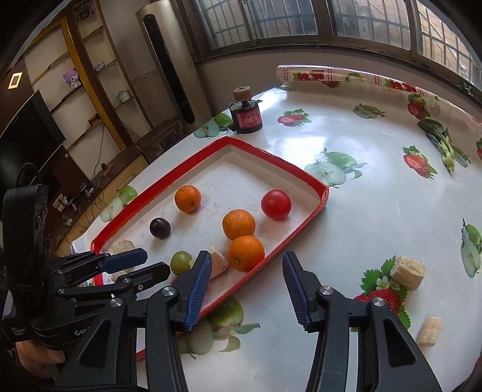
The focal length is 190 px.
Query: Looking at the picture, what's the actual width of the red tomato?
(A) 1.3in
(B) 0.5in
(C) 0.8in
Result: A
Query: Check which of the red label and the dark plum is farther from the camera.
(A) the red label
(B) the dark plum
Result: A
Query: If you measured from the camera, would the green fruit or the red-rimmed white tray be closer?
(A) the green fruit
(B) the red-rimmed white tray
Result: A
